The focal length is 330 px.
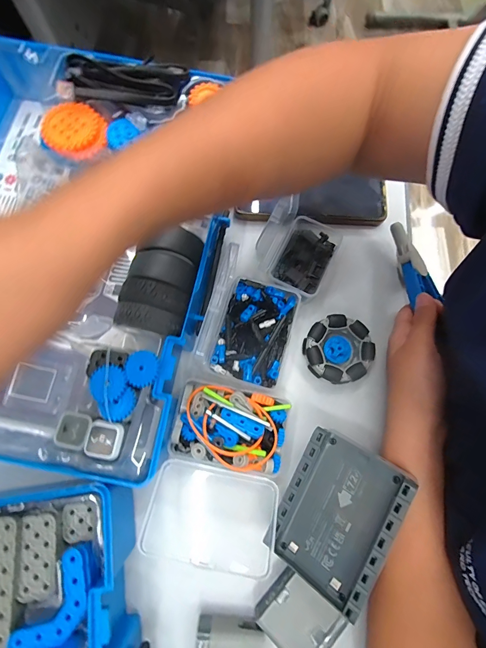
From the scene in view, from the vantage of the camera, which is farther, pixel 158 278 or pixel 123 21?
pixel 123 21

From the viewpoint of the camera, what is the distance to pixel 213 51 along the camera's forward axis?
4.317ft

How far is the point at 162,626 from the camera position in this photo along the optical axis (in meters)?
0.27

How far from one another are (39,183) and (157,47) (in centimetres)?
117.3

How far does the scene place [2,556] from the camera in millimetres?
216

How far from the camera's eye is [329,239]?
1.109 feet

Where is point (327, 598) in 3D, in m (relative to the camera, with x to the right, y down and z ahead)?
(0.059, 0.192, 0.232)

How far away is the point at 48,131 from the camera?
0.29 m

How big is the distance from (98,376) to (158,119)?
0.784ft

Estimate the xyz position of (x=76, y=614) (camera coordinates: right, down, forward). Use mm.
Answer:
(-106, 185, 210)

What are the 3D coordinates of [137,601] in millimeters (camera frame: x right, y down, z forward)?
(-86, 226, 271)

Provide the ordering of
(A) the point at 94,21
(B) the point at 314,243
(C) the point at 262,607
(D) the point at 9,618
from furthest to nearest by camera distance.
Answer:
1. (A) the point at 94,21
2. (B) the point at 314,243
3. (C) the point at 262,607
4. (D) the point at 9,618

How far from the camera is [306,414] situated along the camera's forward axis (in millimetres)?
308

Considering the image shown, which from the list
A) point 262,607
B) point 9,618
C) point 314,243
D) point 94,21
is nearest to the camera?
point 9,618

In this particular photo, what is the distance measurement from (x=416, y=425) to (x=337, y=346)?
91 millimetres

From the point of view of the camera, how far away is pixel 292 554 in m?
0.26

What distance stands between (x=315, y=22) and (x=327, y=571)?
1631 millimetres

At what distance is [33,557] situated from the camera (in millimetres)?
222

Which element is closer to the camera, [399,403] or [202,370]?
[399,403]

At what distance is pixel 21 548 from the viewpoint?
22.2cm

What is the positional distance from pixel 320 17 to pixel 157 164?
1.50 meters

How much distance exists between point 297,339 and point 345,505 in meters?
0.15

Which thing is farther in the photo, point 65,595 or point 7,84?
point 7,84
